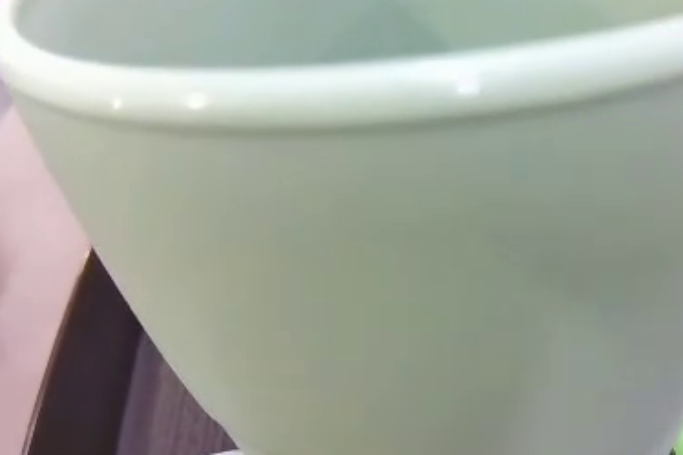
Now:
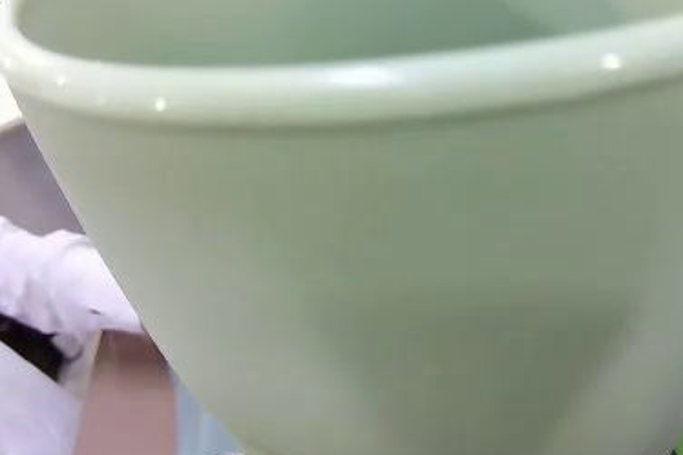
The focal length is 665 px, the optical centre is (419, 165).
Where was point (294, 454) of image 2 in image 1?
on the gripper
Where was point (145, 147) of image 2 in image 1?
on the gripper
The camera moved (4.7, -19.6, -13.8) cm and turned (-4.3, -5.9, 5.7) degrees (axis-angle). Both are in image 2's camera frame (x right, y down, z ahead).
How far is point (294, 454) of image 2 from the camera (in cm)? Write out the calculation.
In image 1: it moves with the camera, so can't triangulate
Depth ~ 7.3 cm
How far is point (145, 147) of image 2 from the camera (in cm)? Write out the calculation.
In image 1: it moves with the camera, so can't triangulate
Depth ~ 4.7 cm
